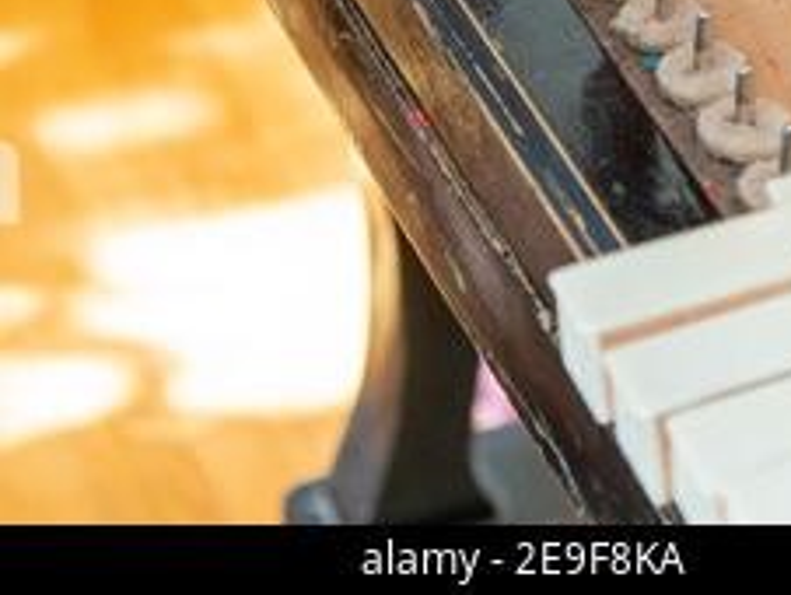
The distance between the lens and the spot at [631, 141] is 2.30 metres.
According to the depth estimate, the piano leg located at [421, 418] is 3.16 metres from the camera.
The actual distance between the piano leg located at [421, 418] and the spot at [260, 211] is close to 0.49 metres.
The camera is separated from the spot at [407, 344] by 3.09 metres.
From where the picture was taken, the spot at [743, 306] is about 2.19 metres away.
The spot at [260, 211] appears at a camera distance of 3.64 metres.
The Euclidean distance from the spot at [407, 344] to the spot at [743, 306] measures 0.92 metres.
